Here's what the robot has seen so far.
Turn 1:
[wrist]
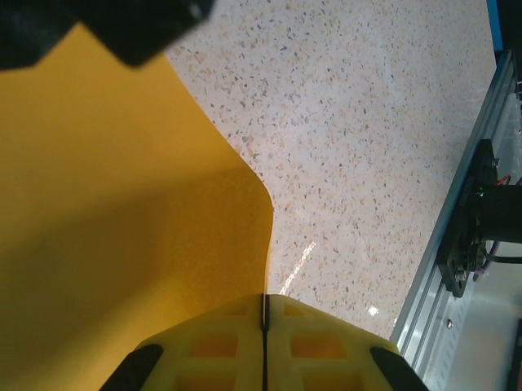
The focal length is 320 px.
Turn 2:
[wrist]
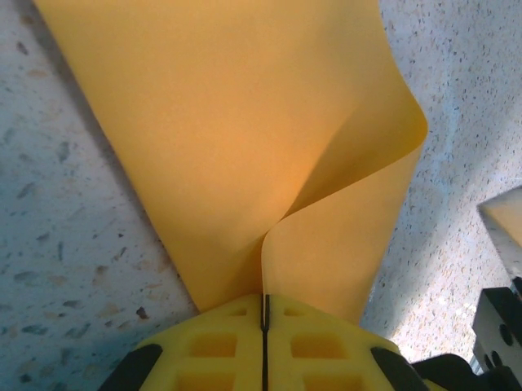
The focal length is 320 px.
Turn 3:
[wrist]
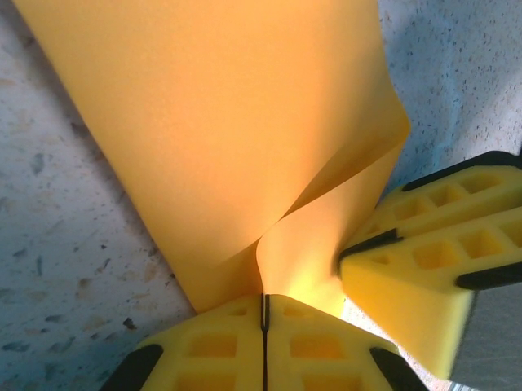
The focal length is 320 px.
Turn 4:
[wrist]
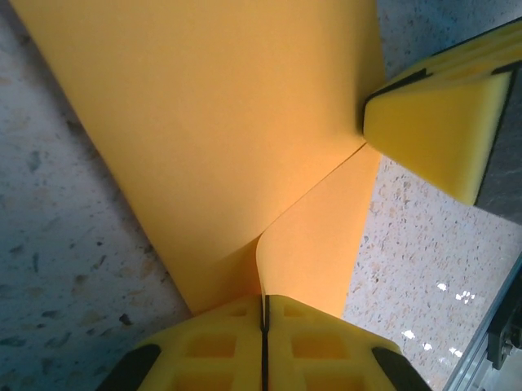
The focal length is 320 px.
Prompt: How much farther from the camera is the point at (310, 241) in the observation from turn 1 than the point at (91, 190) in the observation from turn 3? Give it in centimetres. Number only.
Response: 11.8

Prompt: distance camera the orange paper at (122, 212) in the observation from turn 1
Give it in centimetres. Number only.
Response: 11.6

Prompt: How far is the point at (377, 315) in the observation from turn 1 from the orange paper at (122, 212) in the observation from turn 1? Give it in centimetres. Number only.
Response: 19.9

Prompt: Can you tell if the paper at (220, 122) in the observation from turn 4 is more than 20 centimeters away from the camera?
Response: No

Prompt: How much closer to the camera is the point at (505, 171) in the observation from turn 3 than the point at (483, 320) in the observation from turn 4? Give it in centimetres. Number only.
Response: 18.0

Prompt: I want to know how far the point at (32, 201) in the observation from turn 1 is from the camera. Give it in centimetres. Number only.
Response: 9.8

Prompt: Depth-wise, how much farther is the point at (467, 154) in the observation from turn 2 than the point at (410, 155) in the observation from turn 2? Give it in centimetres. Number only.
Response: 4.3

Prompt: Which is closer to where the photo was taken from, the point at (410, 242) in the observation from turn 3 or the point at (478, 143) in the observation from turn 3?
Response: point at (410, 242) in the observation from turn 3

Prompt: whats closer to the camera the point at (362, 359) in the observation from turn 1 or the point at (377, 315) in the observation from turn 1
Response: point at (362, 359) in the observation from turn 1

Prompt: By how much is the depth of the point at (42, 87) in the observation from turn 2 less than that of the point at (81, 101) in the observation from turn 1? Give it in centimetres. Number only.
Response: 5.0

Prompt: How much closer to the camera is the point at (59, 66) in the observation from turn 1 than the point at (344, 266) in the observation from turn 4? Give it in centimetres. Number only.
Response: 2.7

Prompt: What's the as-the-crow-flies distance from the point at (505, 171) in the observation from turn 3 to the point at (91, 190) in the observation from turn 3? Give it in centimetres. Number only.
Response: 12.0

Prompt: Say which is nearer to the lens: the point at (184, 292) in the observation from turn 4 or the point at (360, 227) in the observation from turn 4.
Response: point at (184, 292) in the observation from turn 4

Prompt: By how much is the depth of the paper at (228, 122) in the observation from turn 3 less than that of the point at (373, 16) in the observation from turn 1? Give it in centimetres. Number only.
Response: 14.4

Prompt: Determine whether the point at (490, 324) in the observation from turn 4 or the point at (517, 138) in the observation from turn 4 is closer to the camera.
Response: point at (517, 138) in the observation from turn 4

